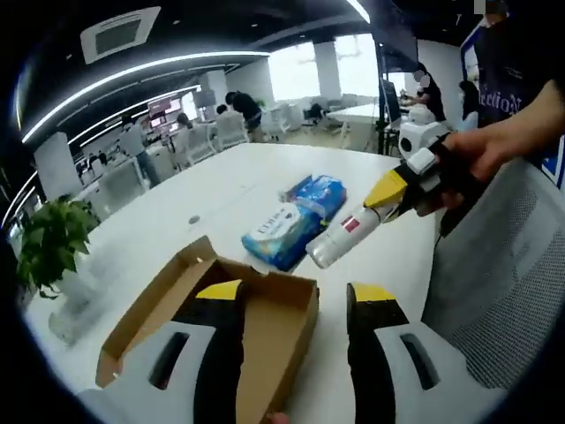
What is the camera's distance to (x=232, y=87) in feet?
19.135

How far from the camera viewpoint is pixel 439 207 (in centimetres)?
18.6

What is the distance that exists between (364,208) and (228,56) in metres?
6.455

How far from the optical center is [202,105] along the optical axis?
3.160 m

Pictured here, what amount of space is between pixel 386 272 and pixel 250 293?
0.240 meters

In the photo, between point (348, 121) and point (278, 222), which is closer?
point (278, 222)

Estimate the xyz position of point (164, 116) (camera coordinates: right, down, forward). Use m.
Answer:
(-2.343, -1.660, 2.618)

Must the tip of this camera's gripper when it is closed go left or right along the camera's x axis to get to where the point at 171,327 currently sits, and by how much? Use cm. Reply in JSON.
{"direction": "left", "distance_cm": 4.8}

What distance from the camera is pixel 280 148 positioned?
98.5 cm

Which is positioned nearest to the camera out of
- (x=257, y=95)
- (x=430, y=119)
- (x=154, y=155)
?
(x=430, y=119)

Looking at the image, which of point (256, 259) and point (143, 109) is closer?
point (256, 259)

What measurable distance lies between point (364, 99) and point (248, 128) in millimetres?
3002

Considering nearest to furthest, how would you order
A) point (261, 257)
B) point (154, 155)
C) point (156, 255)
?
1. point (261, 257)
2. point (156, 255)
3. point (154, 155)

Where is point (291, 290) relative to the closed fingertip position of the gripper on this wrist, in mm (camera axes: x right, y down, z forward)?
(4, 62, 107)

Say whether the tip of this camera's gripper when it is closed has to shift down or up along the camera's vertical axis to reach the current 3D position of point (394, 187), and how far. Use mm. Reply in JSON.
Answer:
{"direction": "up", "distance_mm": 68}

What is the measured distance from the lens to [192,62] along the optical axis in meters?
3.611

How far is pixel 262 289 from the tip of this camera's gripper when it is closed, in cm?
15.7

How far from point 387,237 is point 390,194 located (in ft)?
0.768

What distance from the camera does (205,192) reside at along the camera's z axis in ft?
2.172

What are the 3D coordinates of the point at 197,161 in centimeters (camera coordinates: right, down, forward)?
(-140.9, -66.8, 253.8)

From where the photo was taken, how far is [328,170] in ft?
2.199

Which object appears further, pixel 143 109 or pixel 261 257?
pixel 143 109

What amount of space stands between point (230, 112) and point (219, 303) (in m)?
3.236

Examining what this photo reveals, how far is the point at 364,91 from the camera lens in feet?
13.138

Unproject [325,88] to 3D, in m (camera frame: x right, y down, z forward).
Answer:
(0.986, -3.293, 4.508)

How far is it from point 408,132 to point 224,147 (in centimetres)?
308.9

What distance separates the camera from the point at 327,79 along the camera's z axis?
14.239 feet
